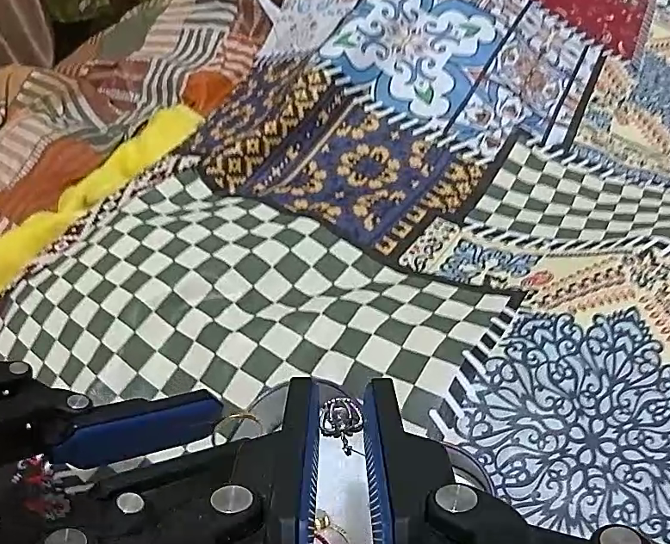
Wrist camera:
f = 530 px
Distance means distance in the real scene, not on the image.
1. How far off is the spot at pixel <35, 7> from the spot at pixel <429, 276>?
Roughly 66.3 inches in a straight line.
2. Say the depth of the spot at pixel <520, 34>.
Approximately 15.6 inches.
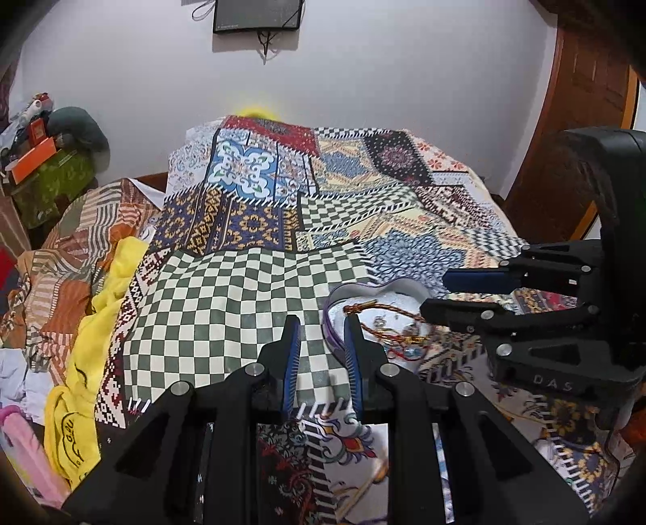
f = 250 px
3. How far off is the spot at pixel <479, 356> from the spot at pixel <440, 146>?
Roughly 63.9 inches in a straight line.
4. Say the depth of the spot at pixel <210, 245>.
Approximately 11.9 inches.
